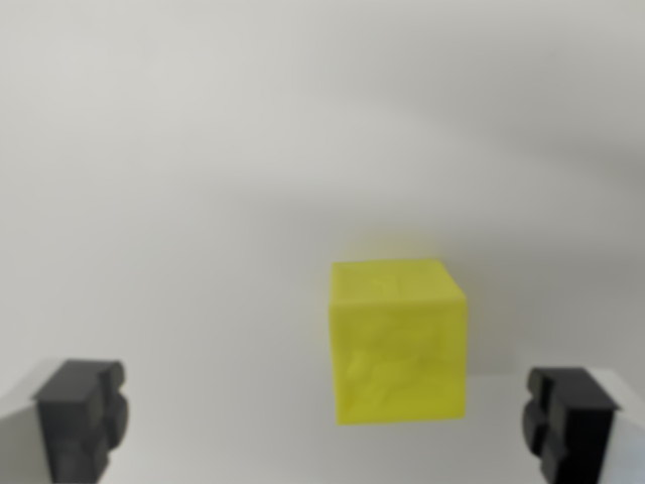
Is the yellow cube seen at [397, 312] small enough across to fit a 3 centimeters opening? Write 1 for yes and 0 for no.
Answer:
0
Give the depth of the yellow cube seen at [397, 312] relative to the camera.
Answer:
Approximately 19.7 centimeters.
